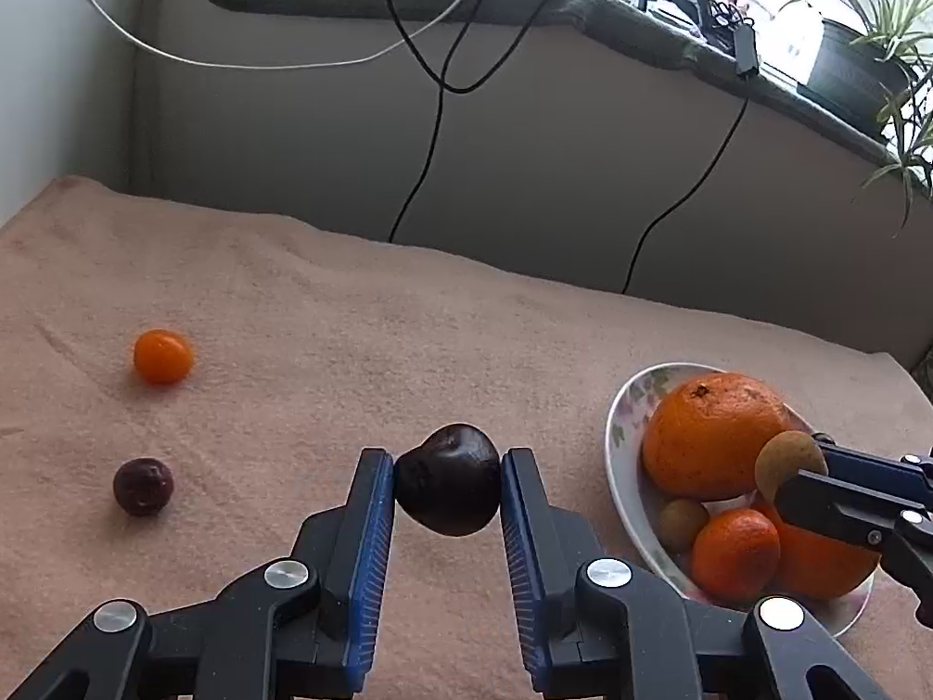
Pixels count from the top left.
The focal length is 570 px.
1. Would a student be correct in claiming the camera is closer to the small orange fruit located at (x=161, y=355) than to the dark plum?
no
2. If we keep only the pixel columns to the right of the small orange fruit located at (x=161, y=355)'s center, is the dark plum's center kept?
yes
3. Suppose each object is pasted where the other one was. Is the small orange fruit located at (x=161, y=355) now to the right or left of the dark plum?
right
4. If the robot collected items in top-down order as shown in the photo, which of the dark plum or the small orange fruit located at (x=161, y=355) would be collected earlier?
the small orange fruit
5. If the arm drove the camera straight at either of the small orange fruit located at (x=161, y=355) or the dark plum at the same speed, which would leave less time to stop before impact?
the dark plum
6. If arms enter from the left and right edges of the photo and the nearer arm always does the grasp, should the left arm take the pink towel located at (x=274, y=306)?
yes
